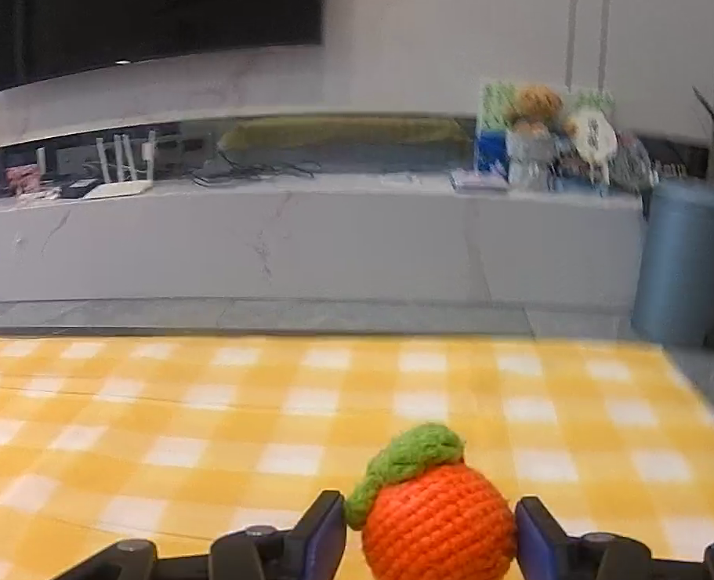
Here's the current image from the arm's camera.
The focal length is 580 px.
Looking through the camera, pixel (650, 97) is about 1.55 meters away.
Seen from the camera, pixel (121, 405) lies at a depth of 0.33 meters.
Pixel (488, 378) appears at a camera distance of 0.36 meters.
